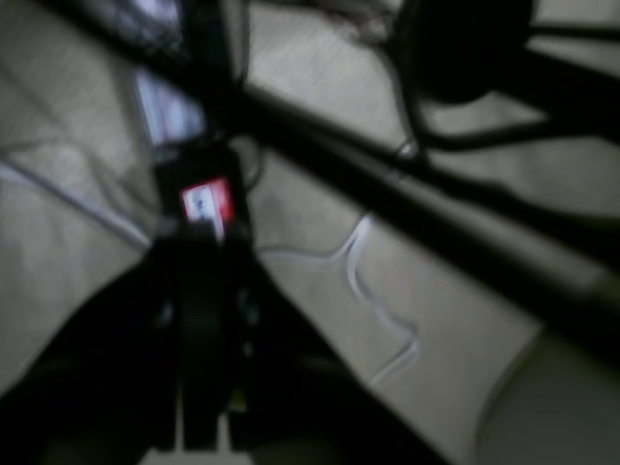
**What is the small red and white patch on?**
A dark, narrow object

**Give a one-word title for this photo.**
Cables

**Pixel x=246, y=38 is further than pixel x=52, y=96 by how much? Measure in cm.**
12.7 centimeters.

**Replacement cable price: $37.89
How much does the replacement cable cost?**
$37.89

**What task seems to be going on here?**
The task isn't clear, but the gripper may be reaching toward the items on the grey surface.

